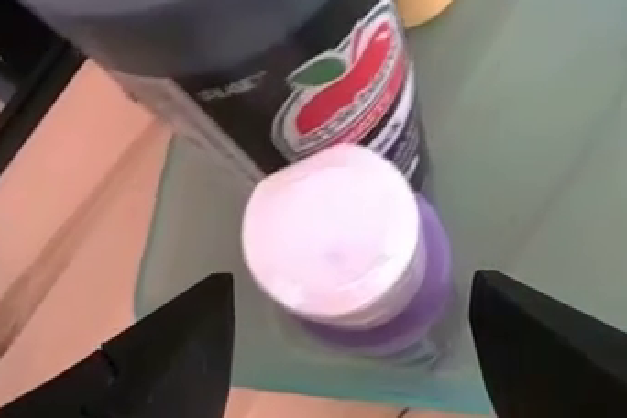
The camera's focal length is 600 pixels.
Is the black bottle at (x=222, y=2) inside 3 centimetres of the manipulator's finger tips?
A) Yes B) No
B
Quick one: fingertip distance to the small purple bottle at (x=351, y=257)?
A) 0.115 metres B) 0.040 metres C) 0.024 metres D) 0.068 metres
C
